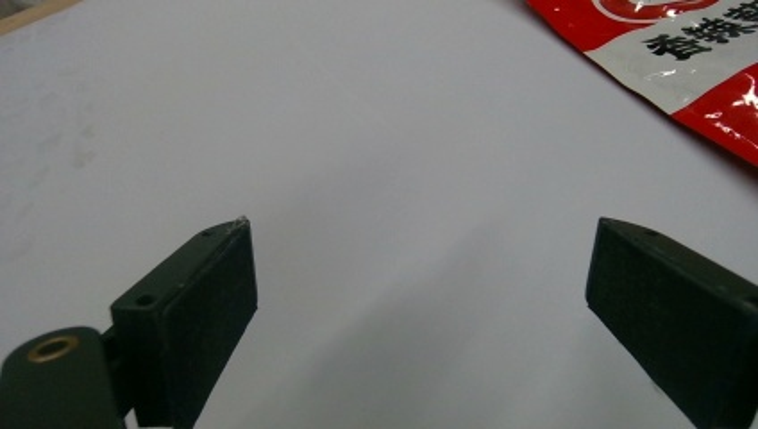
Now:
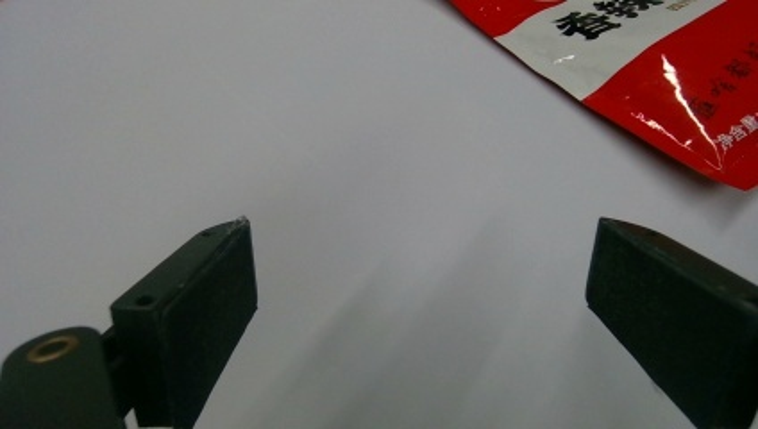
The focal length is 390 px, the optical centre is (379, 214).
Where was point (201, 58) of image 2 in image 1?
[304, 47]
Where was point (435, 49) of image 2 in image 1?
[526, 57]
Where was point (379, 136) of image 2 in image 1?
[475, 130]
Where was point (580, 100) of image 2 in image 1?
[669, 115]
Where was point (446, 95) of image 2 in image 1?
[537, 99]
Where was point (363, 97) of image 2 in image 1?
[459, 94]
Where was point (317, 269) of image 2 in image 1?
[419, 239]
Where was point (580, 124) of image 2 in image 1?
[667, 135]
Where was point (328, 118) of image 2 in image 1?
[425, 110]
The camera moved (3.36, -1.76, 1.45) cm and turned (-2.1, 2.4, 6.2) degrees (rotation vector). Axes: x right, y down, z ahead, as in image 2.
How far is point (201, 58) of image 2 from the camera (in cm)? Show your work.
Same point in image 1: (304, 47)
Lens distortion: small
With the camera's turn undone = (304, 47) rotated by (2.1, -2.4, -6.2) degrees = (267, 38)
Parallax in x = 267 - 201 = 66 px
Pixels from centre = 267 - 379 = -112 px
Depth = (focal length · move right - pixels from centre · move ahead) / parallax = (390 · 3.36 - (-112) · 1.45) / 66 = (1310.4 - (-162.4)) / 66 = 1472.8 / 66 = 22.3 cm
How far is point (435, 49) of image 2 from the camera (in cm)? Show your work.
Same point in image 1: (526, 57)
Lens distortion: small
With the camera's turn undone = (526, 57) rotated by (2.1, -2.4, -6.2) degrees = (491, 28)
Parallax in x = 491 - 435 = 56 px
Pixels from centre = 491 - 379 = 112 px
Depth = (focal length · move right - pixels from centre · move ahead) / parallax = (390 · 3.36 - 112 · 1.45) / 56 = (1310.4 - 162.4) / 56 = 1148 / 56 = 20.5 cm
